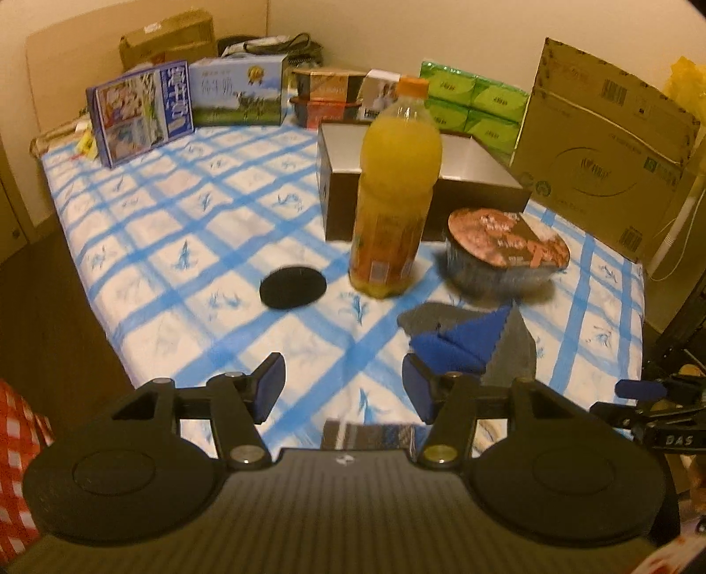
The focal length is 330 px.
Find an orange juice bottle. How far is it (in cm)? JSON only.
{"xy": [395, 186], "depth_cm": 32.4}
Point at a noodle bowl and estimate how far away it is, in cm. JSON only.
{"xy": [508, 252], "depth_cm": 39.2}
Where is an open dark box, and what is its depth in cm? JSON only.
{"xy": [471, 193], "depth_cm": 46.6}
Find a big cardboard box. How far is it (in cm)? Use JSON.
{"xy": [605, 146], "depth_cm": 49.7}
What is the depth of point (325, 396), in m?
0.33
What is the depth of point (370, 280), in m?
0.42
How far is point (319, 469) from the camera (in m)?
0.06
